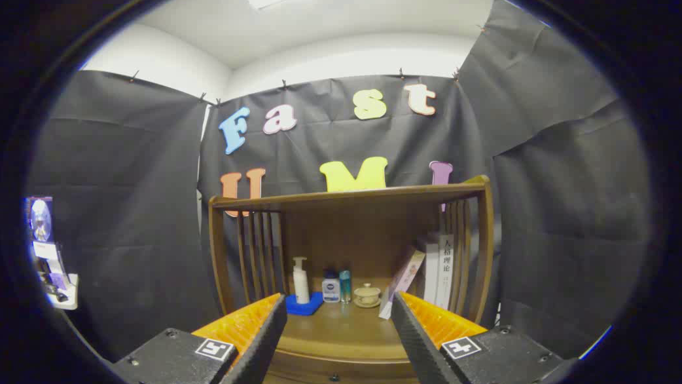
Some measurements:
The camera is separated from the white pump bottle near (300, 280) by sixty-one centimetres.
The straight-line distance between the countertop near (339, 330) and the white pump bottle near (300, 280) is twenty-four centimetres.
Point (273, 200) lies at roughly thirty-eight centimetres from the camera.
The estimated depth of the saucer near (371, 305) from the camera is fifty-five centimetres.
